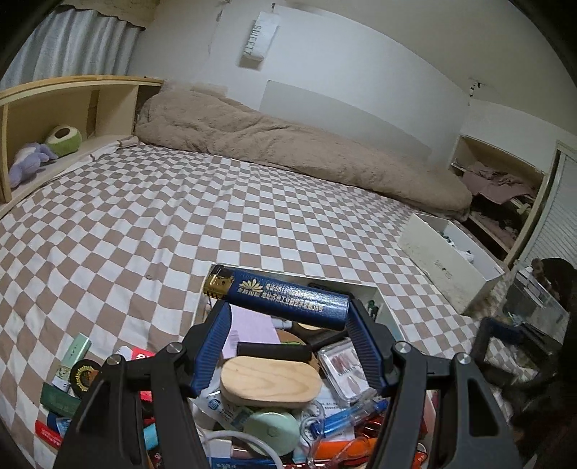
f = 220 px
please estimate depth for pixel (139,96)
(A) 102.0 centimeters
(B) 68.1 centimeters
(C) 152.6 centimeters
B
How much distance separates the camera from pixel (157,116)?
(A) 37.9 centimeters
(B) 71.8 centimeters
B
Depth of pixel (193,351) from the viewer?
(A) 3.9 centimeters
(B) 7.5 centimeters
B
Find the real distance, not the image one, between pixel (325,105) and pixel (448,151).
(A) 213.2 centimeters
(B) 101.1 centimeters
B
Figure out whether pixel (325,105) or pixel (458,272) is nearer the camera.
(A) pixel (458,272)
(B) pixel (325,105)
A
